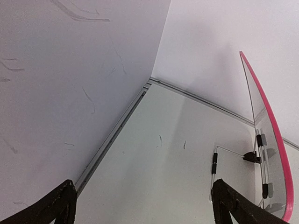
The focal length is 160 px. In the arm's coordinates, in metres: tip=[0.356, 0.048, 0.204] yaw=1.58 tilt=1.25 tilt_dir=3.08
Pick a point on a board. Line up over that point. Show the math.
Board: at (277, 140)
Where the gripper would land: (121, 219)
Offset right in the image: about 0.121 m
Offset up in the image: about 0.031 m
Image right, in the arm's axes = (cos(yaw), sin(yaw)) = (cos(1.58), sin(1.58)) = (-0.009, 1.000)
Image up, in the arm's axes = (-sin(yaw), cos(yaw)) = (-1.000, -0.009)
Move = offset right * image right + offset up * image up = 0.121 * (-0.009, 1.000) + 0.031 * (-1.000, -0.009) = (-0.032, 0.121) m
New position = tip + move = (0.356, 0.048) + (-0.032, 0.121) = (0.324, 0.169) m
Distance to move = sqrt((-0.032)^2 + 0.121^2) = 0.125 m
Already lined up (within 0.02 m)? 0.125 >= 0.02, so no
